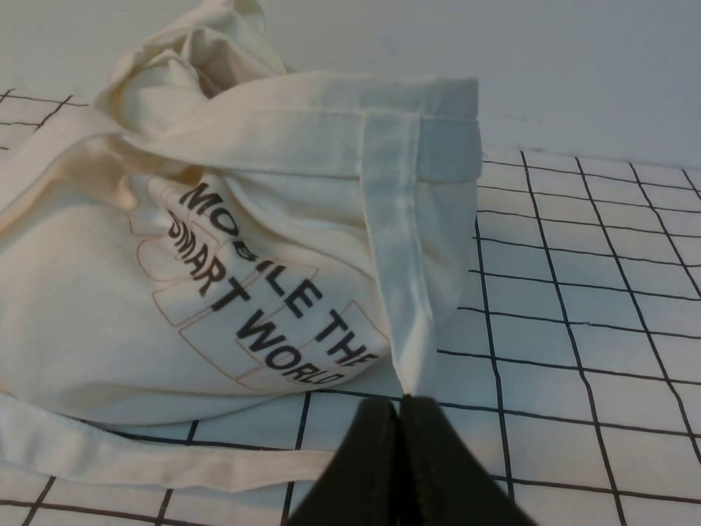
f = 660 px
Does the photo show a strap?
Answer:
yes
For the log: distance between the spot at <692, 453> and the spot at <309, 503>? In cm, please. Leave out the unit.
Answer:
28.8
